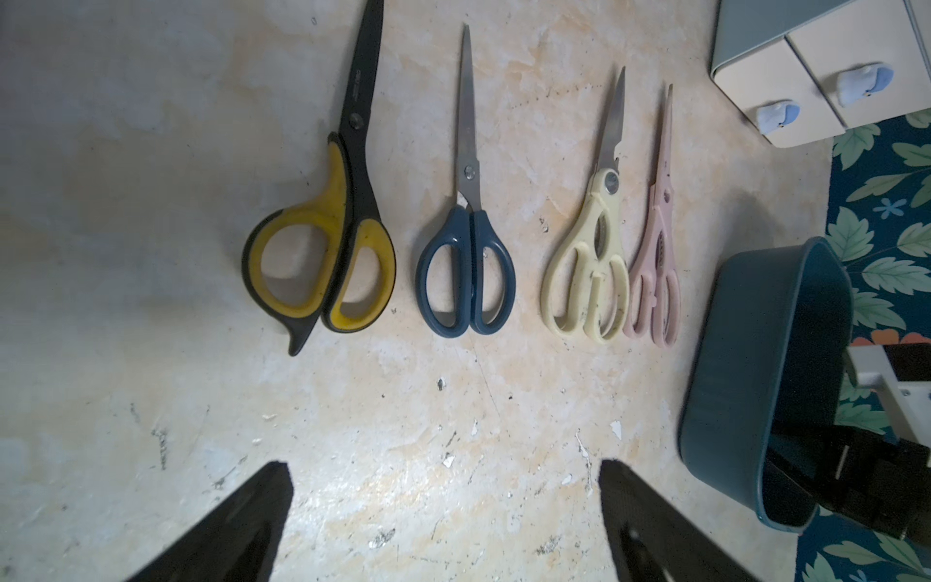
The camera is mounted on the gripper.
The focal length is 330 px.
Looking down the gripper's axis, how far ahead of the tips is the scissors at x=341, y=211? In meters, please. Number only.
0.089
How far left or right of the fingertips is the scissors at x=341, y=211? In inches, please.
2.0 to the left
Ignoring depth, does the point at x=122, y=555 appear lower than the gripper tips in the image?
yes
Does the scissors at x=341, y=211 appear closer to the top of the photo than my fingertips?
yes
